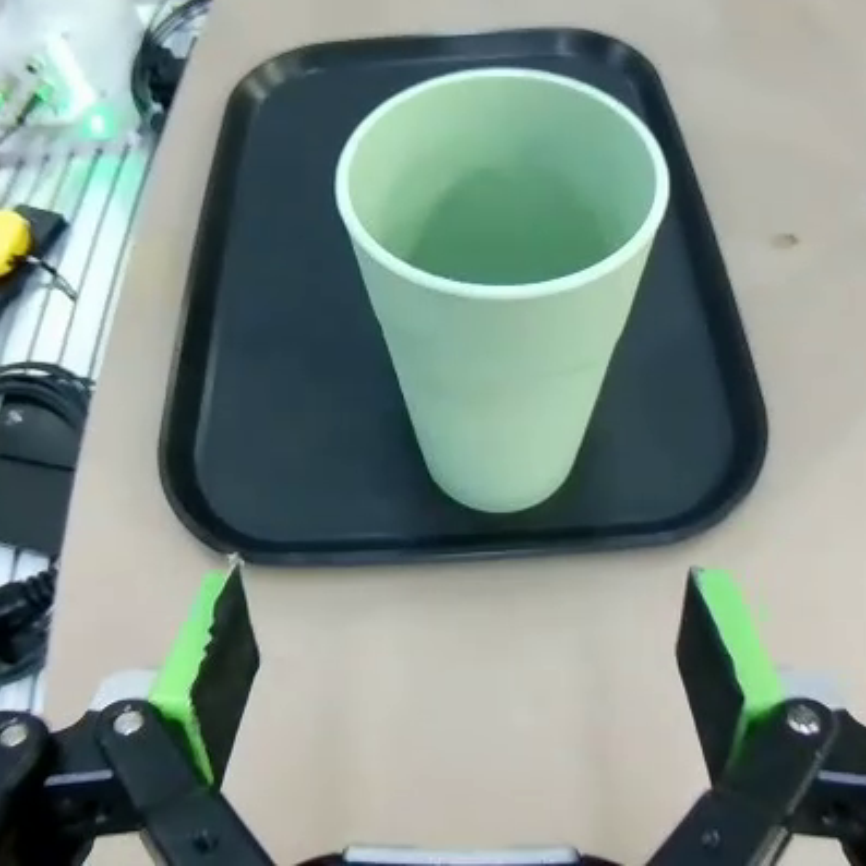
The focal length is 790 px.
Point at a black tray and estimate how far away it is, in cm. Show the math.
Position in the image: (273, 367)
Edge pixels: (185, 314), (727, 279)
Apparent size = sqrt((727 - 185)^2 + (314 - 279)^2) = 543 px
True size ≈ 26.3 cm
Distance from the camera = focal length * true size / apparent size = 790 * 26.3 / 543 = 38.3 cm
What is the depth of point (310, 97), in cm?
47.2
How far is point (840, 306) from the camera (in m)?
0.367
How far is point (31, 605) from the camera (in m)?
0.417
